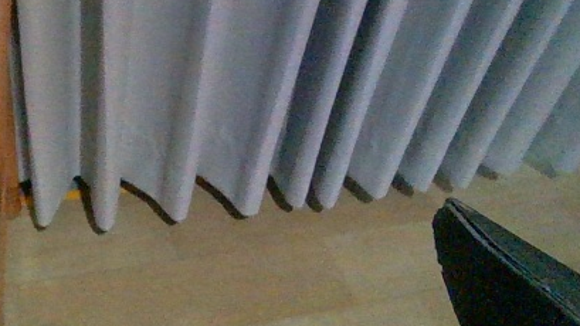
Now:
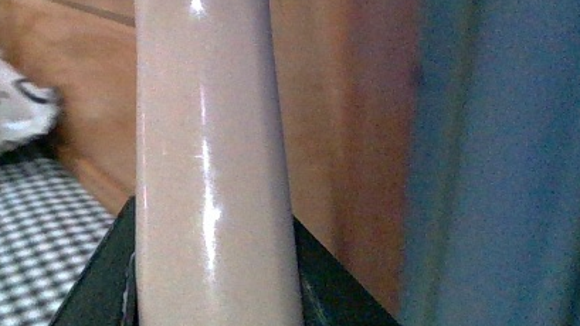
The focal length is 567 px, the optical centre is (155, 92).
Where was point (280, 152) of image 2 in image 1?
moved
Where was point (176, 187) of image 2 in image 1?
moved
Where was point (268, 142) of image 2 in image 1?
moved
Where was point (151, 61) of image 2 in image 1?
moved
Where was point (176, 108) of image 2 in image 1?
moved
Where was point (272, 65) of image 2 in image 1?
moved
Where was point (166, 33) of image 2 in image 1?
moved
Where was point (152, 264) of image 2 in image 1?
moved
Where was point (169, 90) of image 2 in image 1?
moved
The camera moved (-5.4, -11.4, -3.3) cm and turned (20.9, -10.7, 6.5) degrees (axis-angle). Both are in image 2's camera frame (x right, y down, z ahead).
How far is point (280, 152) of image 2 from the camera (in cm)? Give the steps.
Same point in image 1: it moved, so can't triangulate
Depth ≈ 8.6 cm
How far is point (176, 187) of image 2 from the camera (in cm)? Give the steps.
Same point in image 1: it moved, so can't triangulate
Depth ≈ 8.2 cm
